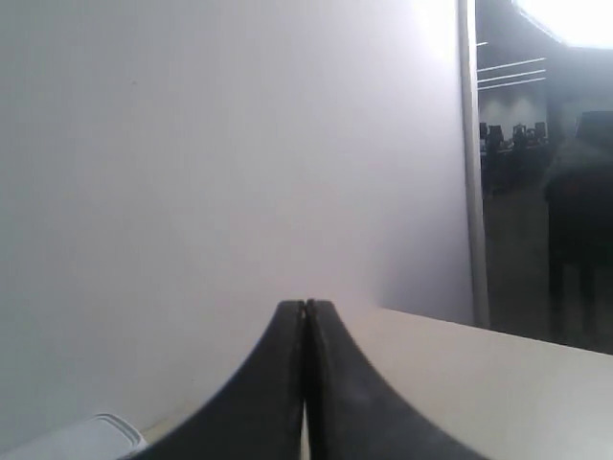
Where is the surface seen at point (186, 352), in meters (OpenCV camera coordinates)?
(-0.192, 0.233, 0.770)

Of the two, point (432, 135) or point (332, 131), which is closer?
point (332, 131)

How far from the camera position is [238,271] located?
0.832 m

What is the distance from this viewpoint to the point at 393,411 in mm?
70

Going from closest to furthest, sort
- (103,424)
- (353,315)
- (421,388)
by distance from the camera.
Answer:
(103,424) < (421,388) < (353,315)

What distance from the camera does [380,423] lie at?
2.63 inches

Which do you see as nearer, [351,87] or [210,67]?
[210,67]

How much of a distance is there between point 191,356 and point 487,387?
0.478m

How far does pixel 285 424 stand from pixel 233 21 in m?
0.818

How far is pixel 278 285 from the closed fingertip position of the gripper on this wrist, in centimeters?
78.9

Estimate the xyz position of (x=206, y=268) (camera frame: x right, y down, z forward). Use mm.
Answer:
(-164, 100, 784)

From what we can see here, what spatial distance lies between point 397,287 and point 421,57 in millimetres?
592

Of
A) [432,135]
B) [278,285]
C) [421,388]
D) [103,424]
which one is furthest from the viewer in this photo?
[432,135]

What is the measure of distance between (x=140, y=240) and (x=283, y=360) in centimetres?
66.1

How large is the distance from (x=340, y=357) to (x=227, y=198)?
733 mm

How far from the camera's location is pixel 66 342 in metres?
0.639

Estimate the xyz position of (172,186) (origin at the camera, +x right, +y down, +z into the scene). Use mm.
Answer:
(-205, -35, 732)

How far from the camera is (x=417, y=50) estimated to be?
1.201 m

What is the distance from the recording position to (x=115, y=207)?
0.672 meters

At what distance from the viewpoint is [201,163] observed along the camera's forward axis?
767 millimetres

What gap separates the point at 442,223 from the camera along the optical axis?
1.329 metres

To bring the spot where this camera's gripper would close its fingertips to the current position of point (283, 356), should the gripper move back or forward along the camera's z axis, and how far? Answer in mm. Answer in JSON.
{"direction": "back", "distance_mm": 33}

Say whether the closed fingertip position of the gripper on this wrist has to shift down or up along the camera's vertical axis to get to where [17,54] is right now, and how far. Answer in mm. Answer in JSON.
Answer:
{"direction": "up", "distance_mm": 220}

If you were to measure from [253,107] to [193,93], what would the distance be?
11.9 centimetres

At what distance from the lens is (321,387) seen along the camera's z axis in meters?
0.091

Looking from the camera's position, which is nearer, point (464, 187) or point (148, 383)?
point (148, 383)

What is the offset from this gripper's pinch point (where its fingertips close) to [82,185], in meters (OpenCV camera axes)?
(-0.300, -0.063, 0.520)
